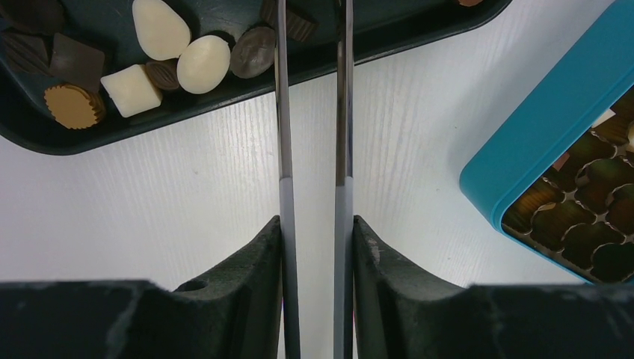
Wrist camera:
10 millimetres wide hole, the white block near x=135, y=95 pass or not
Yes or no?
Answer: no
